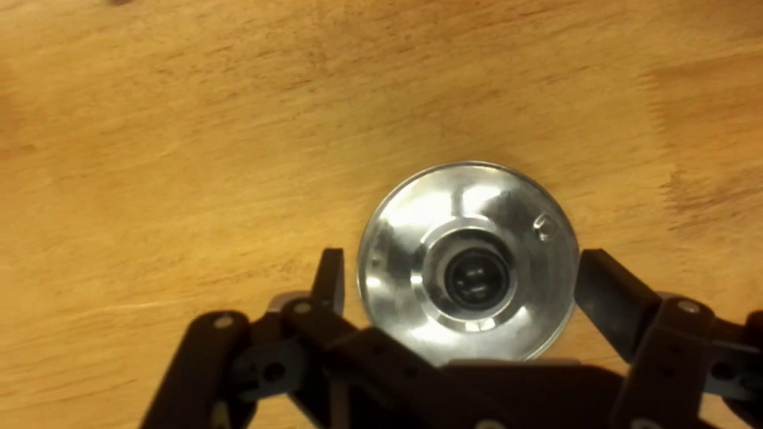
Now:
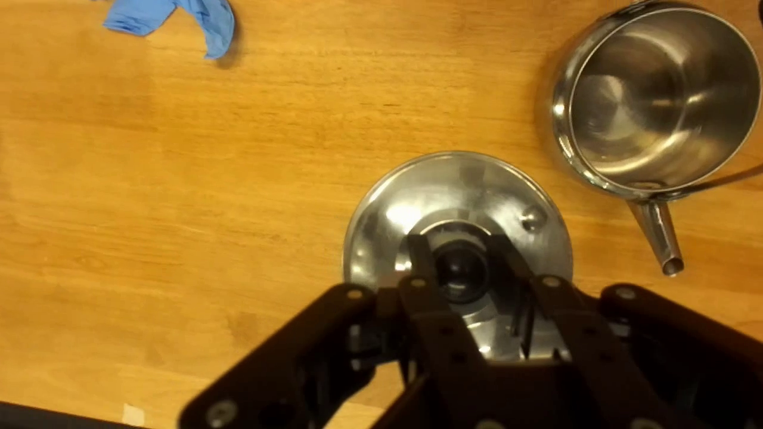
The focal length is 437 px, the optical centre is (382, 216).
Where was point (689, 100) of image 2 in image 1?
out of view
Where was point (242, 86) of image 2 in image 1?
[161, 20]
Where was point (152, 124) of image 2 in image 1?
[23, 142]
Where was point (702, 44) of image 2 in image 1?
out of view
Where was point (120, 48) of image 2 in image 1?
out of view
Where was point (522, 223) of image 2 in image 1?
moved
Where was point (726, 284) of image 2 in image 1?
out of view
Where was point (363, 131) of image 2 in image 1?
[389, 22]
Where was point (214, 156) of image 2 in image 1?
[143, 158]
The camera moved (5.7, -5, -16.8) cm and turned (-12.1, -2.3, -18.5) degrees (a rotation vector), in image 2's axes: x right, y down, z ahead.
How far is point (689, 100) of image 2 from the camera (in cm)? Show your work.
In image 1: out of view, so can't triangulate
Depth ≈ 27.8 cm
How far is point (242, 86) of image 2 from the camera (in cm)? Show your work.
In image 1: (161, 20)
Lens distortion: small
Without the rotation = (161, 20) rotated by (12.1, 2.3, 18.5) degrees = (250, -168)
Disparity in y = -168 − 86 = -254 px
Pixels from centre = -168 − 216 = -384 px
Depth = (focal length × move down − pixels from centre × move ahead) / disparity = (437 × (-5) − (-384) × (-16.8)) / (-254) = (-2185 − 6451.2) / (-254) = -8636.2 / (-254) = 34.0 cm
